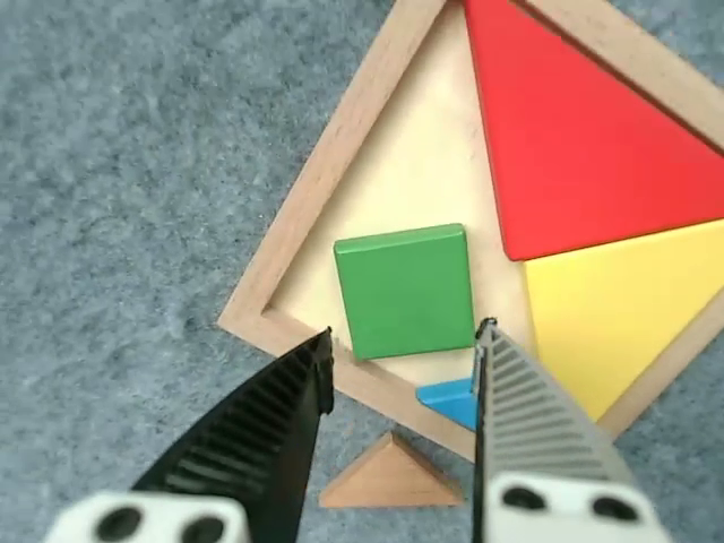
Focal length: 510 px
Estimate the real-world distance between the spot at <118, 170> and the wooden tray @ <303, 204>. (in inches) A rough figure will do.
~2 inches
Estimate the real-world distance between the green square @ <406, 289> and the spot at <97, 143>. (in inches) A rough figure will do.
~4 inches
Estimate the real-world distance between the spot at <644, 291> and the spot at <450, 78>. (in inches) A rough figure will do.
~3 inches
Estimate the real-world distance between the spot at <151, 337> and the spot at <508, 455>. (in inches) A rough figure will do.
~5 inches
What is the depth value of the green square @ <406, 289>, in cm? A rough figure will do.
~14 centimeters
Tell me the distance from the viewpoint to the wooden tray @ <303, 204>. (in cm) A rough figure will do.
~14 centimeters
